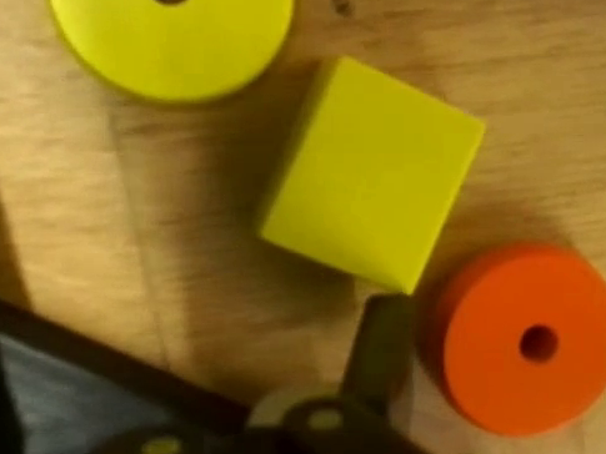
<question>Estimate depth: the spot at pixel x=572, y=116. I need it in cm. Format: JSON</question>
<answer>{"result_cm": 16.8}</answer>
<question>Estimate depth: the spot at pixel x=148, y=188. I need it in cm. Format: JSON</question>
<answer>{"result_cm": 16.2}</answer>
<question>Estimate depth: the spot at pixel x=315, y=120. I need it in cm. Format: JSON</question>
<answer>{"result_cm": 14.4}</answer>
